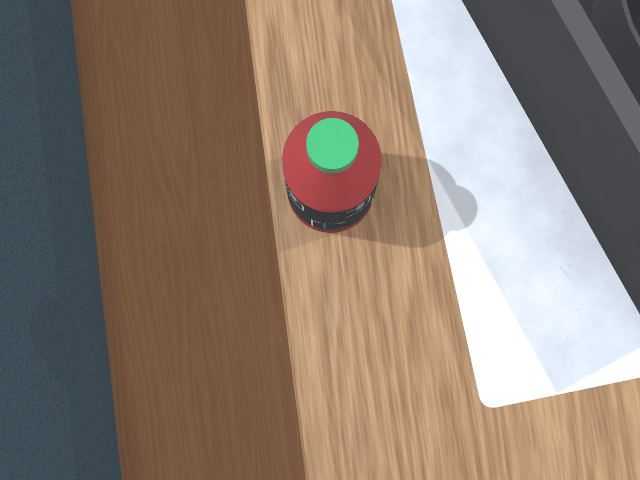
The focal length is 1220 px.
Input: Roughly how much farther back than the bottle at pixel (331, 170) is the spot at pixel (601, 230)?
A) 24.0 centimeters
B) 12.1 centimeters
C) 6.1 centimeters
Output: B)
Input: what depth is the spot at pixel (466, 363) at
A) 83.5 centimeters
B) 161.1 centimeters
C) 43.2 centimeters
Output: A)
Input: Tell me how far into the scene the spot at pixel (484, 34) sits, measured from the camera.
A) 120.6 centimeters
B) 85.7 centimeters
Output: B)
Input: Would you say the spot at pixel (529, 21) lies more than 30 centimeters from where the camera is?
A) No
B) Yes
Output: B)
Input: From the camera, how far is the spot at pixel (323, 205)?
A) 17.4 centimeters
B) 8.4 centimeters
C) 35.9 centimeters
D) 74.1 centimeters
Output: D)
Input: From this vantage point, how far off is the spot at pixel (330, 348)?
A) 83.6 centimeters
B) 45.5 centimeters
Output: A)
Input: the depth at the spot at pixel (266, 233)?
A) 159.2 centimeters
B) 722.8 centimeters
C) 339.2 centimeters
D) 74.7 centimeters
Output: A)
